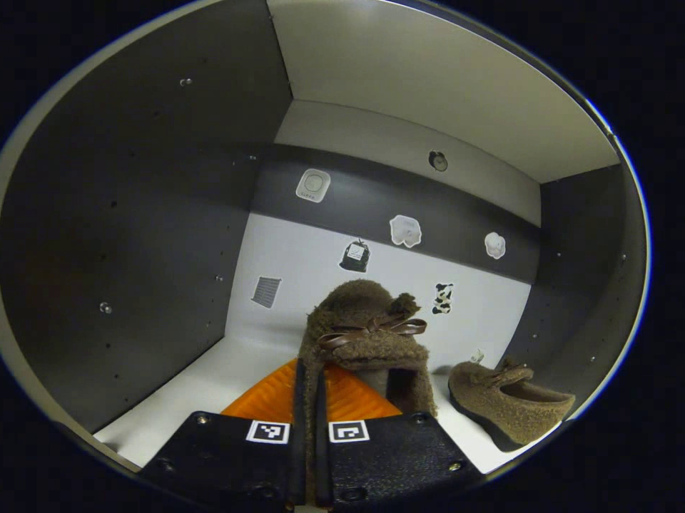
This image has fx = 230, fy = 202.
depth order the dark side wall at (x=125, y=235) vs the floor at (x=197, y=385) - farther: floor
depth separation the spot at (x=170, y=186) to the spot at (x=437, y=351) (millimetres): 189
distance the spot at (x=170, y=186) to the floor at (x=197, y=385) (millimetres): 205
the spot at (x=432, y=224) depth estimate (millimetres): 279
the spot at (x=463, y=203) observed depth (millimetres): 281
